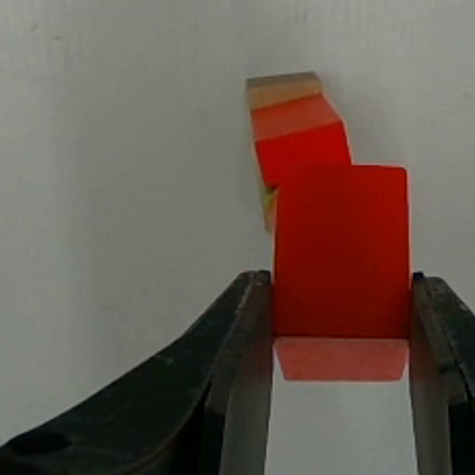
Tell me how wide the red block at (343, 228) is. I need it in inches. Close to 1.0 in.
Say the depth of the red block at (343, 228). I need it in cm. I'd estimate 15.1 cm.
